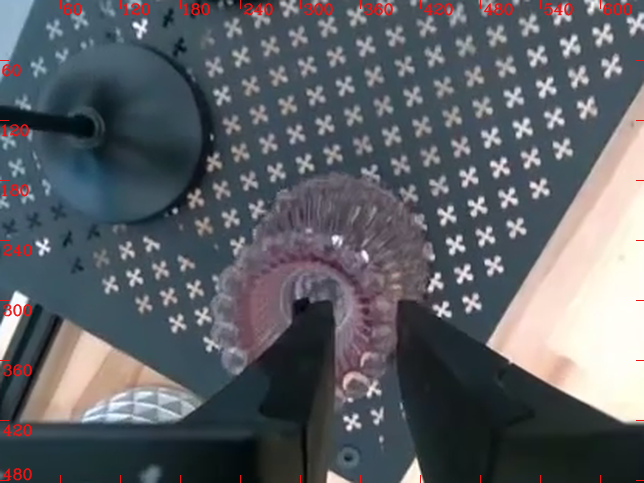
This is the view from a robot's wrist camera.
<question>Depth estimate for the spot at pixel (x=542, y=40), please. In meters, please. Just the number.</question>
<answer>0.175</answer>
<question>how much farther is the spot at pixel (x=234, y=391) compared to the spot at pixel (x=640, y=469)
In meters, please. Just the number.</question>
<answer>0.030</answer>
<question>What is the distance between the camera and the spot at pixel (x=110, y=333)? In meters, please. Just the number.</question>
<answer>0.204</answer>
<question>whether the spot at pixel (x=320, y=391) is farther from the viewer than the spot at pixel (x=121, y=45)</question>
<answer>No.</answer>
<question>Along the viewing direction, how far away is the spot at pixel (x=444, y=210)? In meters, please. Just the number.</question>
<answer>0.185</answer>
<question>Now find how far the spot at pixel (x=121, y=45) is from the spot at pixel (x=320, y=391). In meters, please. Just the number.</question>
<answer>0.163</answer>
